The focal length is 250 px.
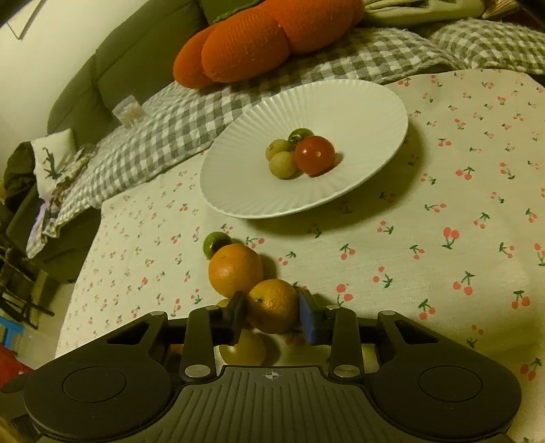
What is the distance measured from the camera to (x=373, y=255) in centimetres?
16.2

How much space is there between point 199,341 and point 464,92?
0.340 meters

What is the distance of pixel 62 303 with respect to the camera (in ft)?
3.413

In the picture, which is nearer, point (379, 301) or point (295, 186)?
point (379, 301)

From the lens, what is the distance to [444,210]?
0.504 feet

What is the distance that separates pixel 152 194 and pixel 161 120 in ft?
0.463

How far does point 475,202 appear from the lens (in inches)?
5.65

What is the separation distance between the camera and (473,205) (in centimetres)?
14.3

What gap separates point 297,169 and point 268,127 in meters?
0.087

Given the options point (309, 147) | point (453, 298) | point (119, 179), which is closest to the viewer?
point (453, 298)

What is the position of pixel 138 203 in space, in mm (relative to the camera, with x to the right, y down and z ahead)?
(-229, -54, 390)

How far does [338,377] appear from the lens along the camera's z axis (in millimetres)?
55

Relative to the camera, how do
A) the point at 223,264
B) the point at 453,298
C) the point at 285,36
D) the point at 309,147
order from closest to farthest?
the point at 453,298 < the point at 223,264 < the point at 309,147 < the point at 285,36

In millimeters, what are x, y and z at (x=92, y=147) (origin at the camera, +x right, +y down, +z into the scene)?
(-746, -366, 816)

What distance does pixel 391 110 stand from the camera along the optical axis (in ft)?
0.617

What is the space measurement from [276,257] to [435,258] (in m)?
0.119

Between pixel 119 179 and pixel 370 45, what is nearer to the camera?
pixel 370 45

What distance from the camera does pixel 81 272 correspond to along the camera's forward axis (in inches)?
14.43

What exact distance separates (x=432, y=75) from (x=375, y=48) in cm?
9.6

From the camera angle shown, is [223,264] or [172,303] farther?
[172,303]

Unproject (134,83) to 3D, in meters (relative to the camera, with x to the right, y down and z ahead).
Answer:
(-0.532, -0.580, 0.743)

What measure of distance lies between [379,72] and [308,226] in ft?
0.753

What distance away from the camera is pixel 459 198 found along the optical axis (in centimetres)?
15.2
